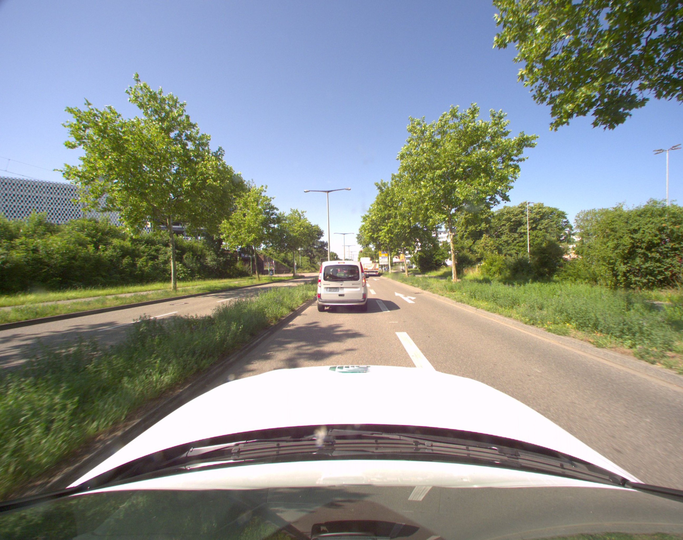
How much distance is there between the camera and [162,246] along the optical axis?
36.0 m

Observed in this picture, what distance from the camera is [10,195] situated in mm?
71596

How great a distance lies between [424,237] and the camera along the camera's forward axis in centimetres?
3001

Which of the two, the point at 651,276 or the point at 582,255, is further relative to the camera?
the point at 582,255

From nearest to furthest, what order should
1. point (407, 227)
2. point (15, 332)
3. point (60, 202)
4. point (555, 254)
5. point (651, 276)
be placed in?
point (15, 332)
point (651, 276)
point (555, 254)
point (407, 227)
point (60, 202)

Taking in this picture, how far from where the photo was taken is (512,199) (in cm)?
1407

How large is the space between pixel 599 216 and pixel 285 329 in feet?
51.5

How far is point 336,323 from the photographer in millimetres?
6966

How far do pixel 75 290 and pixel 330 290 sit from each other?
69.0 ft

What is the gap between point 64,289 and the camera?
19.0 metres

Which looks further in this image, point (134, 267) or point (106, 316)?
point (134, 267)

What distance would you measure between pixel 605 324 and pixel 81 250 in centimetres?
3237

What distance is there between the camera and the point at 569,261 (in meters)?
17.3

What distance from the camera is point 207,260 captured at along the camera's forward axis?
3946cm

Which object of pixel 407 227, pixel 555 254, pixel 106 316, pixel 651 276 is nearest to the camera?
pixel 106 316

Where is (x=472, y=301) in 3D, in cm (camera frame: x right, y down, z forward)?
(464, 119, 942)

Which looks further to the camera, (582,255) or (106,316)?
(582,255)

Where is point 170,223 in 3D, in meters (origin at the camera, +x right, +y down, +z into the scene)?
(-11.43, -2.85, 16.61)

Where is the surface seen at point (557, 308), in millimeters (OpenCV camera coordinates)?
(5083, 954, 6142)

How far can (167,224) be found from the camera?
16419 mm

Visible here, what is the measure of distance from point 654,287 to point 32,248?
3782 cm

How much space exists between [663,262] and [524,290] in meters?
6.76

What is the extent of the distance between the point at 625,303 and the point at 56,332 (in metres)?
14.9
